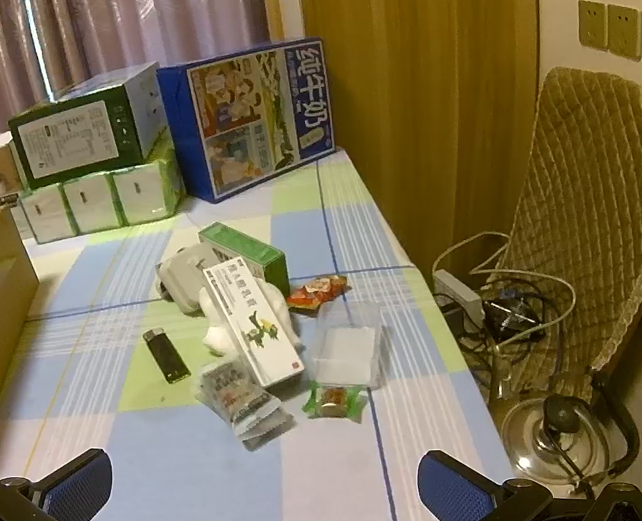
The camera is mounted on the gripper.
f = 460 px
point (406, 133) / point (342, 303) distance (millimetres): 576
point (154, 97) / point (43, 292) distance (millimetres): 399
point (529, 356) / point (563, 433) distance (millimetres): 412
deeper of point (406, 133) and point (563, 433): point (406, 133)
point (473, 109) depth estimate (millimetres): 948
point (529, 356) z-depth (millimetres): 862
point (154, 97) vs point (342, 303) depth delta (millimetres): 270
